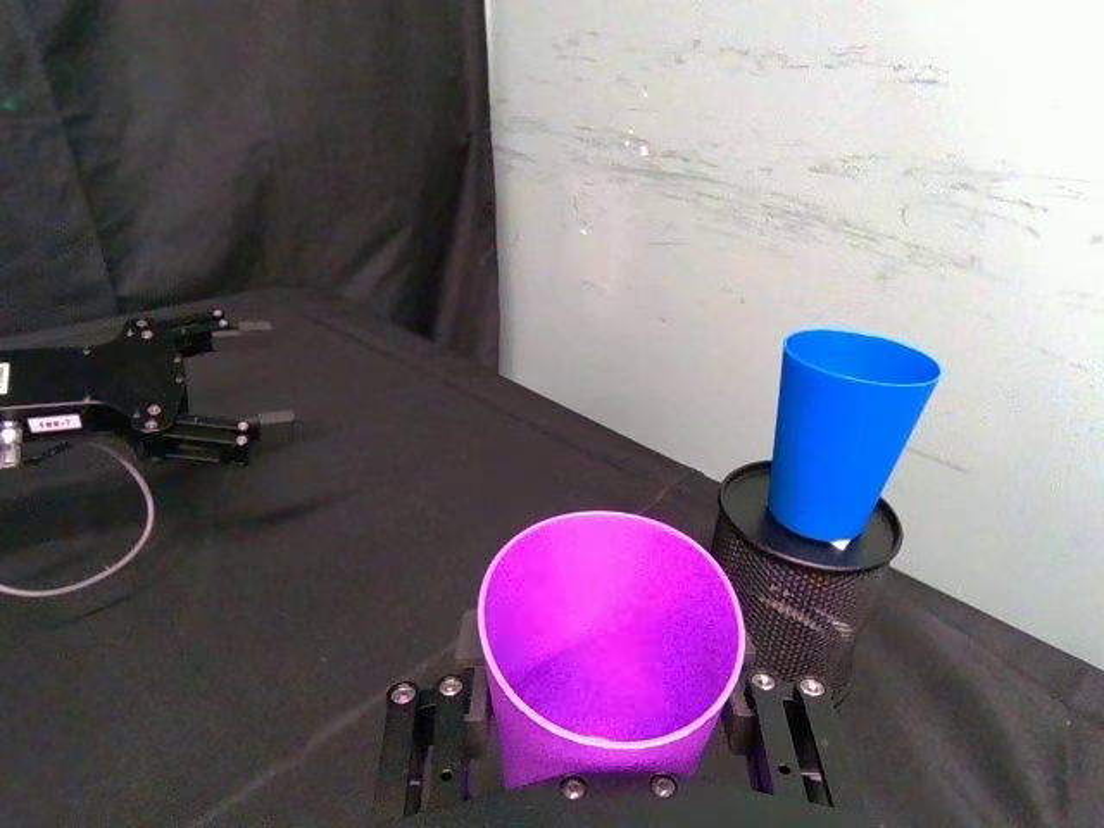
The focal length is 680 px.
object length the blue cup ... 9.4 cm
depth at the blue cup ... 26.2 cm
